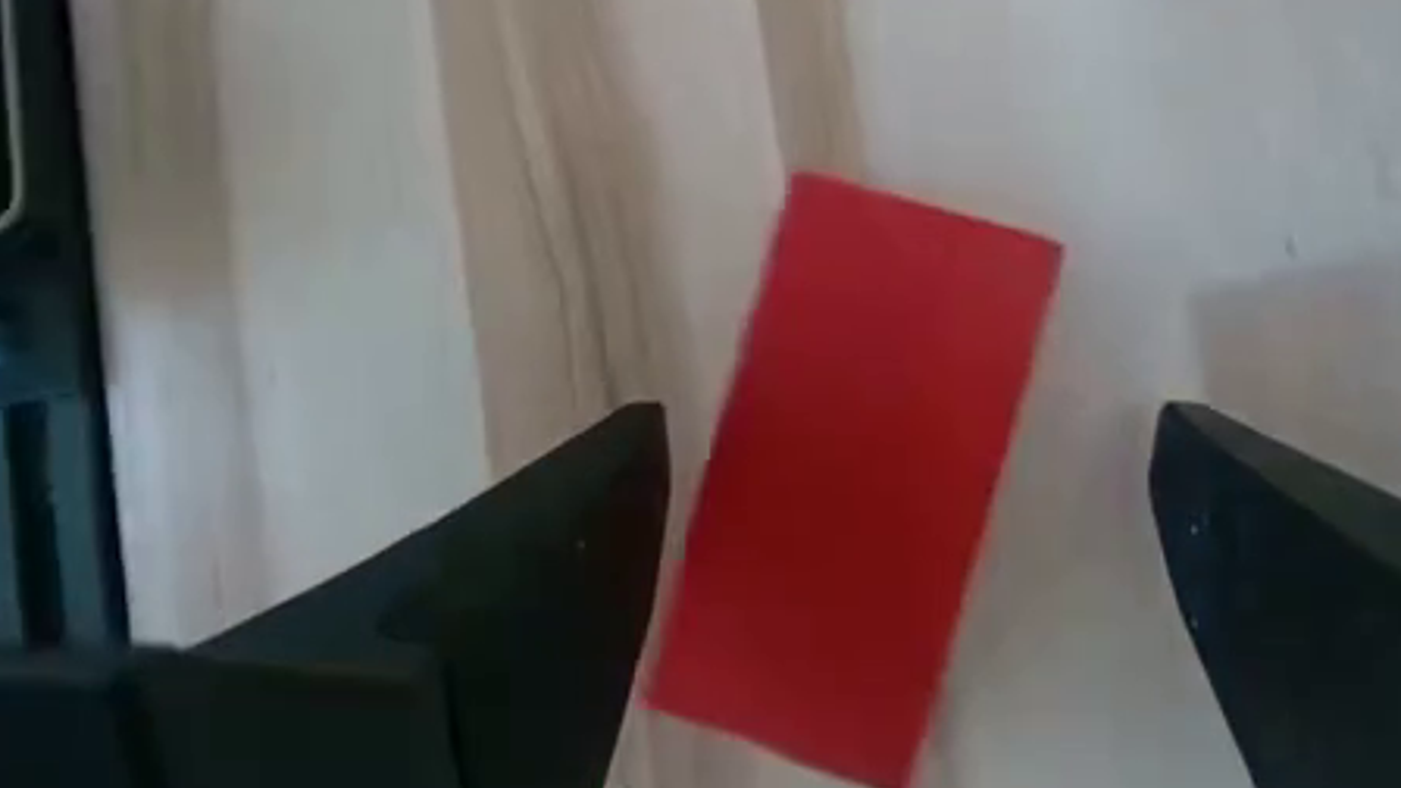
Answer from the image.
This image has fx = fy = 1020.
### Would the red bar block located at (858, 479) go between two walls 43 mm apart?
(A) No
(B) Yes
(B) Yes

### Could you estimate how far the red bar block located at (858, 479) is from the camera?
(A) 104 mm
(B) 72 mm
(A) 104 mm

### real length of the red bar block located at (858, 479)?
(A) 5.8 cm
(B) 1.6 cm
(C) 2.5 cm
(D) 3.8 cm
(A) 5.8 cm

